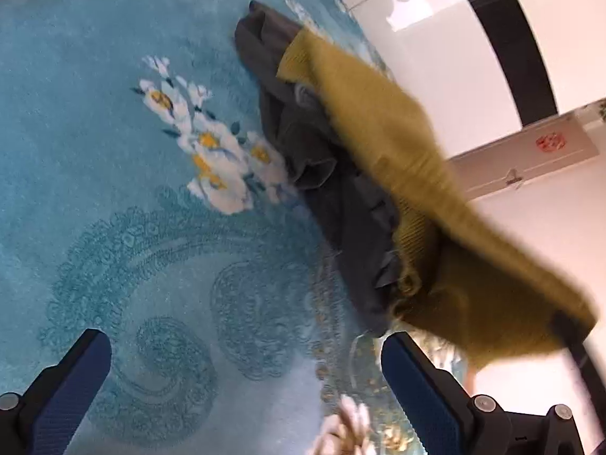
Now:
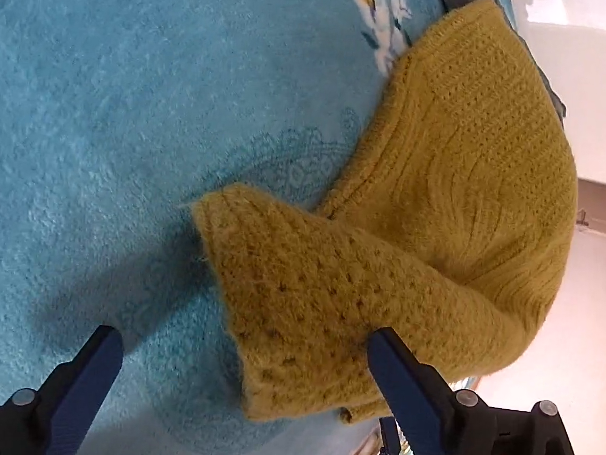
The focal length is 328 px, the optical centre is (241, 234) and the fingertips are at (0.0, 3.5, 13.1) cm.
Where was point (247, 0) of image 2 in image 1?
[71, 146]
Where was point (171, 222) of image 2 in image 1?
[54, 280]
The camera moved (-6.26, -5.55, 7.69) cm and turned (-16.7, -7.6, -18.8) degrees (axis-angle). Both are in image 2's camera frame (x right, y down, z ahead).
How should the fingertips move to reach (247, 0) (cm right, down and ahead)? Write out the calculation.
Same point in image 1: (71, 146)
Lens distortion: too large to triangulate
Depth by eye ≈ 11.3 cm
Right of the camera ≈ 0.3 cm
Down from the camera ≈ -9.8 cm
Offset = (right, down, depth) - fingertips = (0.3, -9.8, 11.3) - (0.0, 3.5, 13.1) = (0.3, -13.3, -1.8) cm
Would the fingertips close on that exact spot? no
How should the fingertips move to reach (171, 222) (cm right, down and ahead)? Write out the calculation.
Same point in image 1: (54, 280)
Lens distortion: noticeable, but triangulation still works here
Without the rotation = (54, 280) rotated by (16.7, 7.6, 18.8) degrees = (114, 132)
Shift in y = 132 - 222 = -90 px
Pixels from centre = 132 - 234 = -102 px
Depth = (focal length × move down - pixels from centre × move ahead) / shift = (328 × (-5.55) - (-102) × 7.69) / (-90) = (-1820.4 - (-784.38)) / (-90) = -1036.02 / (-90) = 11.5 cm
Right of the camera = (x - centre x) × depth / focal length = (171 - 241) × 11.5 / 328 = -2.5 cm
Down from the camera = (y - centre y) × depth / focal length = (222 - 234) × 11.5 / 328 = -0.4 cm
Offset = (right, down, depth) - fingertips = (-2.5, -0.4, 11.5) - (0.0, 3.5, 13.1) = (-2.5, -3.9, -1.6) cm
Would the fingertips close on that exact spot? no
